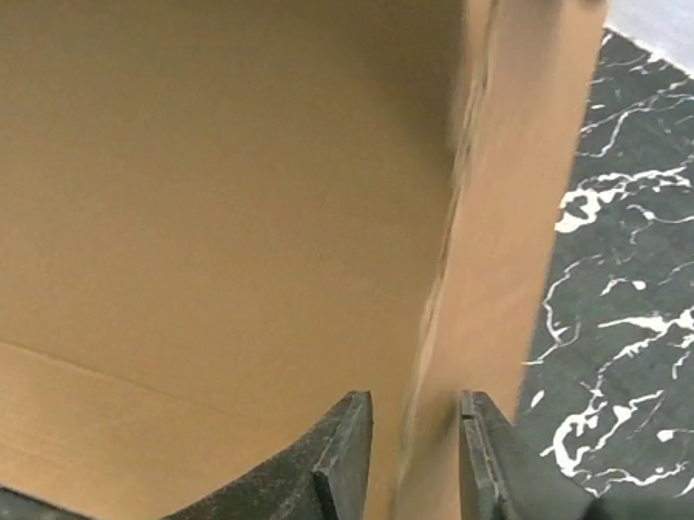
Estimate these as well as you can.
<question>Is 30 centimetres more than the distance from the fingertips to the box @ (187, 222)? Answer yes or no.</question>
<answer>yes</answer>
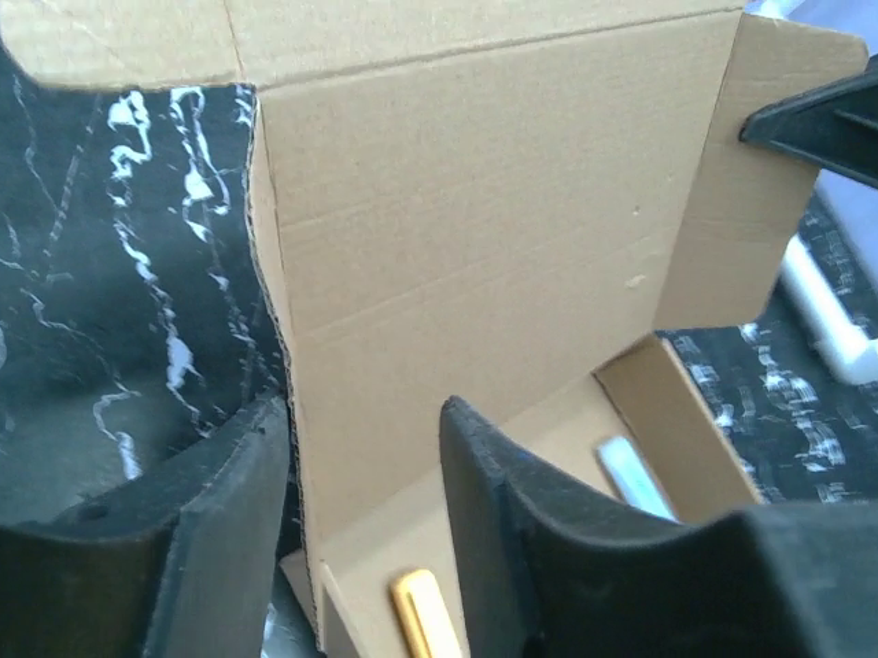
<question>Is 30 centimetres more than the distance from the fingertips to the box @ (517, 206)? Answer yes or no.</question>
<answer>yes</answer>
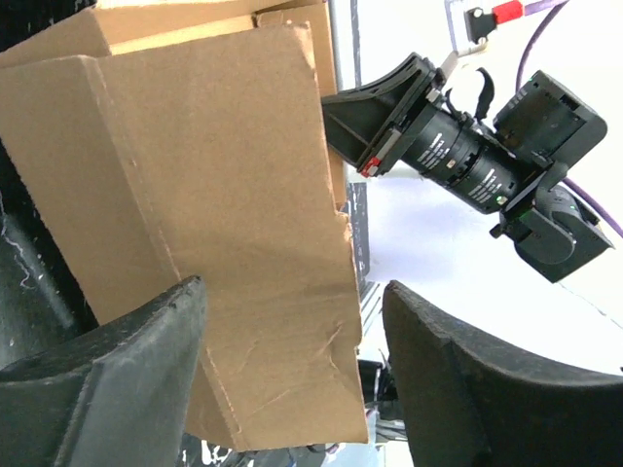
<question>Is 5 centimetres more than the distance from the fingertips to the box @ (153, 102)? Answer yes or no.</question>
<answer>no</answer>
